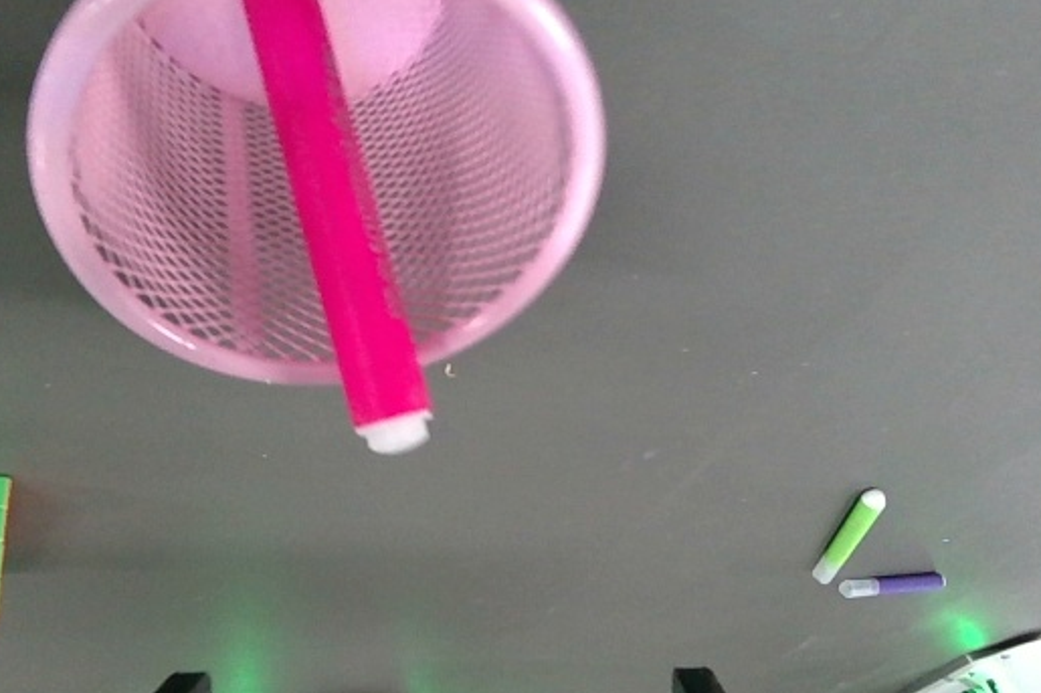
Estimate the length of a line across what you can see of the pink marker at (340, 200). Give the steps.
True span ≈ 1.5 cm
Endpoints: (297, 212), (371, 192)
Apparent span = √((371 - 297)² + (212 - 192)²) = 77 px
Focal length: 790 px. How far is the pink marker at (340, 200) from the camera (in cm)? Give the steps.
Depth = focal length × true span / apparent span = 790 × 1.5 / 77 = 15.4 cm
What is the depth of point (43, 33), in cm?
18.6
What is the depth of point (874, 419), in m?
0.450
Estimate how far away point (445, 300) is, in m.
0.167
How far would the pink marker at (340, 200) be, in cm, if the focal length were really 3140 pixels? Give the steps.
Depth = focal length × true span / apparent span = 3140 × 1.5 / 77 = 61.2 cm
